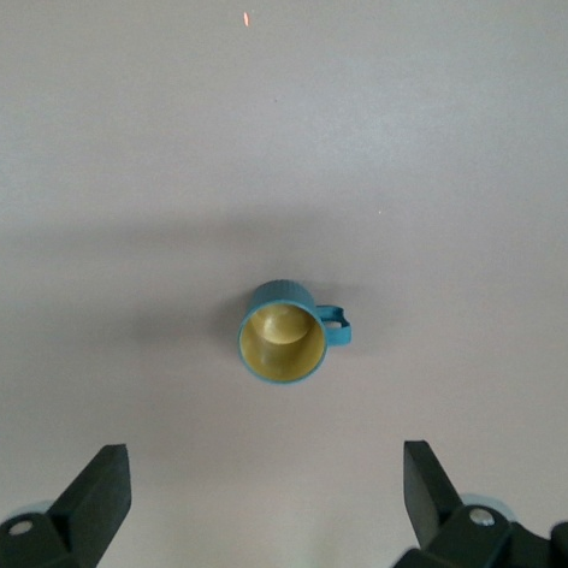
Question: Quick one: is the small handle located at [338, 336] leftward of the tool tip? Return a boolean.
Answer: False

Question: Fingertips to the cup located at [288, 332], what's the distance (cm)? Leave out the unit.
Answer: 35.1

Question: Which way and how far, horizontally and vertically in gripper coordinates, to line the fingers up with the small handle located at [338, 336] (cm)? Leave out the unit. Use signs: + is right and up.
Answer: 5.5, -3.1

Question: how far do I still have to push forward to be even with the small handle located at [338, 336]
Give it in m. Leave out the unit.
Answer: 0.304

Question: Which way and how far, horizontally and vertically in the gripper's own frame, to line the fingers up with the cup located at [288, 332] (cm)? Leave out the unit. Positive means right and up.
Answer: 0.3, -3.8

